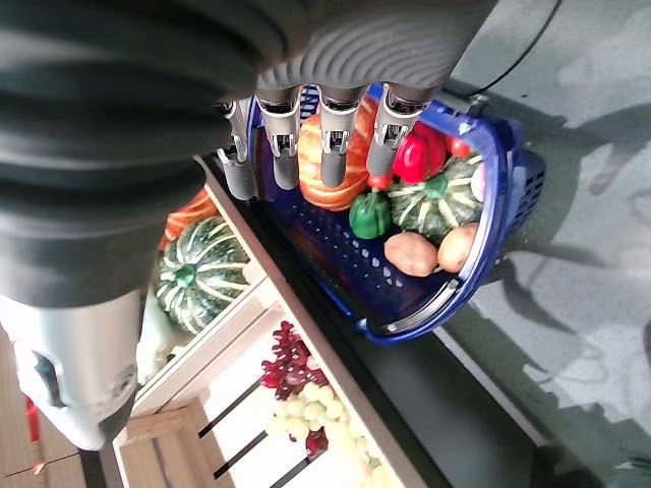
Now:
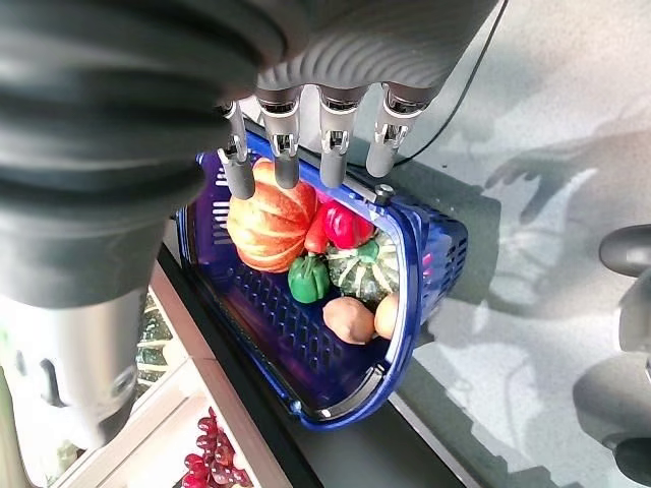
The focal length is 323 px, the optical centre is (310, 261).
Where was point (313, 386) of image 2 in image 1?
[378, 307]
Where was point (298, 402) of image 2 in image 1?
[364, 319]
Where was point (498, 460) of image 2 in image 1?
[549, 395]
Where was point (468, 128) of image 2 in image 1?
[556, 51]
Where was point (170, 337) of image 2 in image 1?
[248, 260]
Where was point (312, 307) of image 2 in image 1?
[373, 242]
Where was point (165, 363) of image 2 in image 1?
[244, 282]
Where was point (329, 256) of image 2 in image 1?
[391, 194]
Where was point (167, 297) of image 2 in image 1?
[242, 226]
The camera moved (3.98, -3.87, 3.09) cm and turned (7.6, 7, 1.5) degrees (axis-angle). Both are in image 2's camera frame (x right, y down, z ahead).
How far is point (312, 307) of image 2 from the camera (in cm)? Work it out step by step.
In image 1: (373, 242)
Lens distortion: small
Without the rotation = (373, 242) rotated by (-7.6, -7, -1.5) degrees = (333, 284)
Shift in y = 284 − 307 = -23 px
Pixels from centre = 284 − 261 = 23 px
Depth = (focal length × move down − pixels from centre × move ahead) ÷ shift = (323 × (-3.87) − 23 × 3.09) ÷ (-23) = (-1250.01 − 71.07) ÷ (-23) = -1321.08 ÷ (-23) = 57.4 cm
